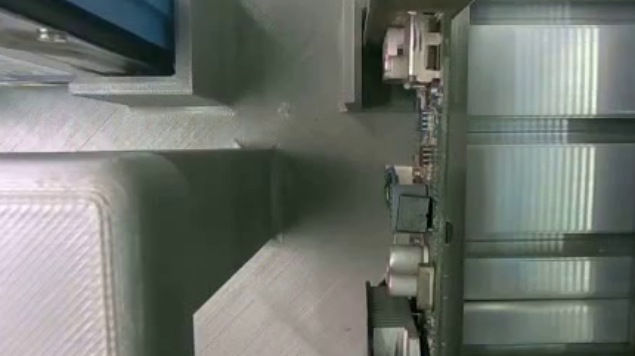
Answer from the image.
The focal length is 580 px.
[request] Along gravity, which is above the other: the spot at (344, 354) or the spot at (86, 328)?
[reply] spot at (86, 328)
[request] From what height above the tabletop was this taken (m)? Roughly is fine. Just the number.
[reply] 0.20
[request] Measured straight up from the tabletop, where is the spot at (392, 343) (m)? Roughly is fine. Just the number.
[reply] 0.07
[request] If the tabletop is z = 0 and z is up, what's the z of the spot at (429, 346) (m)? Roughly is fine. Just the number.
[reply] 0.07
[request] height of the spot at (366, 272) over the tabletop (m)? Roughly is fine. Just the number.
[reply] 0.00
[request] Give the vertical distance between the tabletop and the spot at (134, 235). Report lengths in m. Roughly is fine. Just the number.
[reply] 0.14
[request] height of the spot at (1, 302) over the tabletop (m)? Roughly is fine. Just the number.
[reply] 0.14
